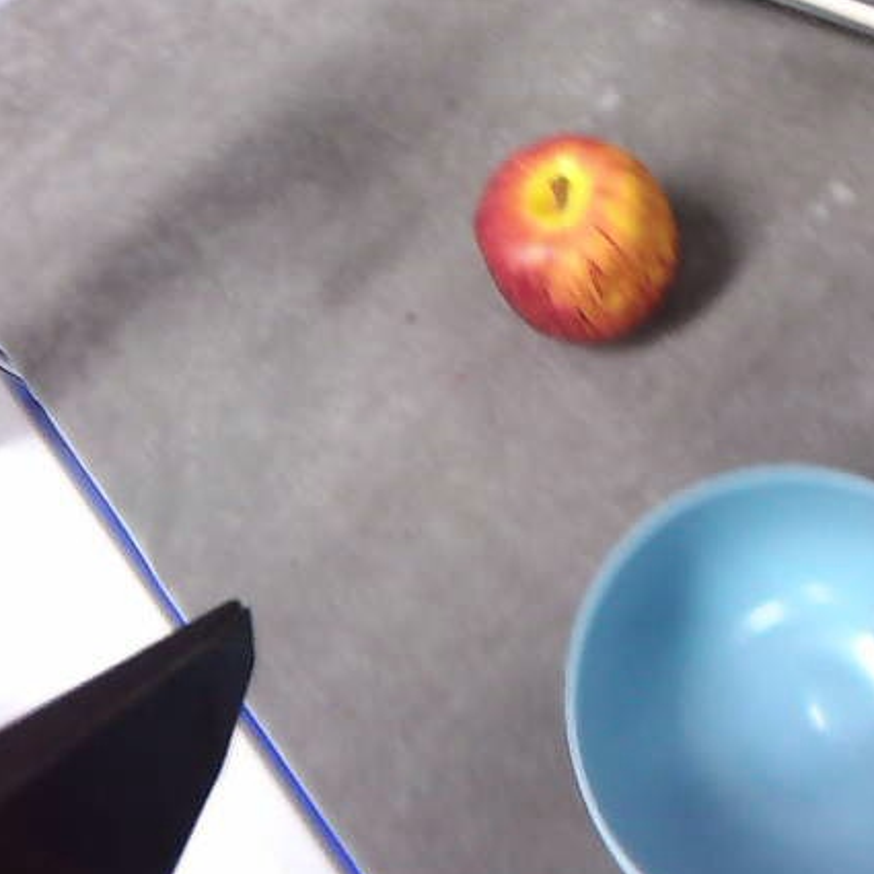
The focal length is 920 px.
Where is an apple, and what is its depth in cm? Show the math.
Position in the image: (574, 216)
Opposite edges: (533, 145), (627, 332)
Apparent size = √((627 − 533)² + (332 − 145)²) = 209 px
Physical size ≈ 7.8 cm
Distance = focal length × physical size ÷ apparent size = 920 × 7.8 ÷ 209 = 34.3 cm
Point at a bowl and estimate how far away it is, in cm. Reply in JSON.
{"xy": [743, 757], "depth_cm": 28.4}
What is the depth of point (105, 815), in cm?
9.1
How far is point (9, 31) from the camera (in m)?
0.65
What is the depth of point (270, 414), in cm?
41.3
